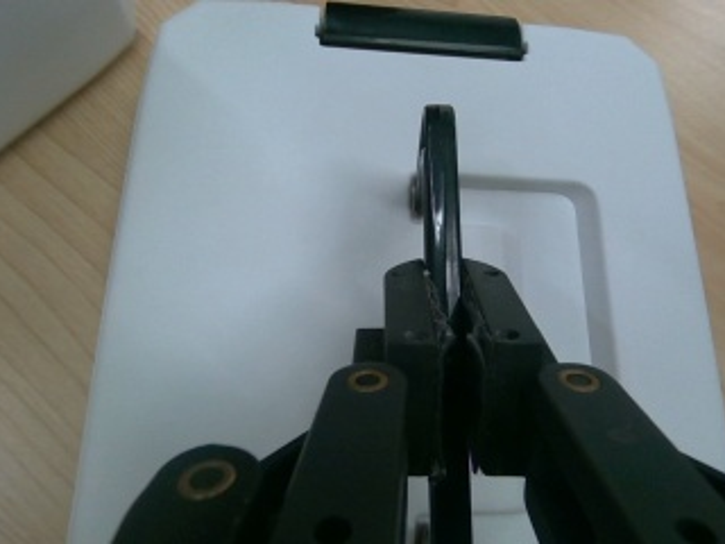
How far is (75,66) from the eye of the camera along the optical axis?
0.571ft

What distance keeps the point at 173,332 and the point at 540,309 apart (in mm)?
119

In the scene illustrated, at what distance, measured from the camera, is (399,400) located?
0.07 metres

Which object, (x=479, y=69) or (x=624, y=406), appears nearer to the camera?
(x=624, y=406)

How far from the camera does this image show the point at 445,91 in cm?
18.0

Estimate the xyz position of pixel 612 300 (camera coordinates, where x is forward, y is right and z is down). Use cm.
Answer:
(16.2, 8.6, 1.0)

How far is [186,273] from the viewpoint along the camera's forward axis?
0.16 m

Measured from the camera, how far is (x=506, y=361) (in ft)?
0.25

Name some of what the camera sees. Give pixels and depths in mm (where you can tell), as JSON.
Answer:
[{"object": "black latch", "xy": [424, 30]}, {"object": "lid", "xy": [261, 227], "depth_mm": 162}, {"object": "thin black handle", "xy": [436, 191], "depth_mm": 103}]

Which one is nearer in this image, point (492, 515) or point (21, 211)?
point (492, 515)

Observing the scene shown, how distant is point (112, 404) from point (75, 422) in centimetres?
1.9

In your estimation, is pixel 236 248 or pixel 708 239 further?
pixel 708 239

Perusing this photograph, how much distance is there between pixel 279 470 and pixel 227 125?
0.435 feet

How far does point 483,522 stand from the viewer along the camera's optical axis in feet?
0.44

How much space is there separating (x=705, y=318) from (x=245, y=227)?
159mm

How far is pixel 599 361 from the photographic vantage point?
16.0 cm

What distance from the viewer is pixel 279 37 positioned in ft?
0.59

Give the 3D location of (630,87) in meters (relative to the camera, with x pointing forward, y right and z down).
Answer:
(0.184, 0.105, -0.072)
